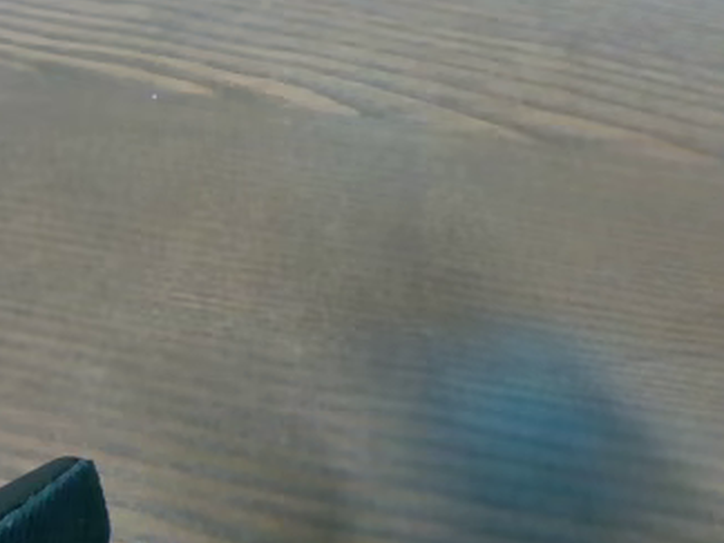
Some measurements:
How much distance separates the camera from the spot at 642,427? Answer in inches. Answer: 8.9 in
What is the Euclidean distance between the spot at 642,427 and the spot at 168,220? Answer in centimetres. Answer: 17.8 cm
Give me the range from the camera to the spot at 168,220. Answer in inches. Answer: 10.6 in
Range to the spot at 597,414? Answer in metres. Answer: 0.228 m
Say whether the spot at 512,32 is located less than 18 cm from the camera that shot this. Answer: no
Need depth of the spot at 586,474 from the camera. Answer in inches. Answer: 8.5 in
